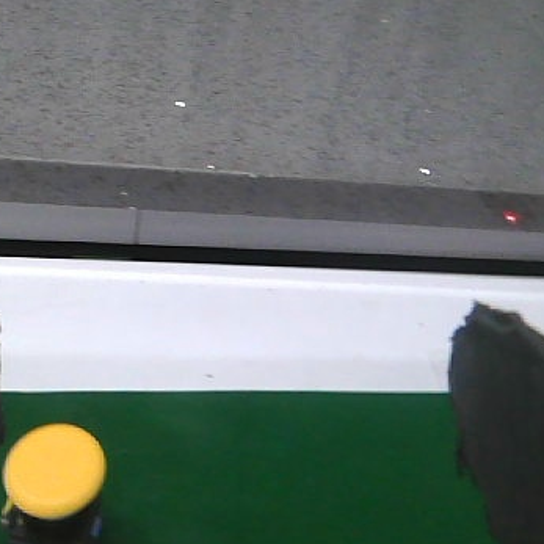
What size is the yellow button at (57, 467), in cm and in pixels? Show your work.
True size ≈ 3.6 cm
Edges: (18, 507), (91, 434)
Apparent size = √((91 - 18)² + (507 - 434)²) = 103 px
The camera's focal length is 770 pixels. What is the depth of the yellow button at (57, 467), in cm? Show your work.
Distance = focal length × true size / apparent size = 770 × 3.6 / 103 = 26.9 cm
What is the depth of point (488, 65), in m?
0.696
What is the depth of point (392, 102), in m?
0.627
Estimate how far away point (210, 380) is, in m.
0.504
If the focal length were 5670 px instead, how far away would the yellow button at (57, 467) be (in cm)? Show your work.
Distance = focal length × true size / apparent size = 5670 × 3.6 / 103 = 198.2 cm
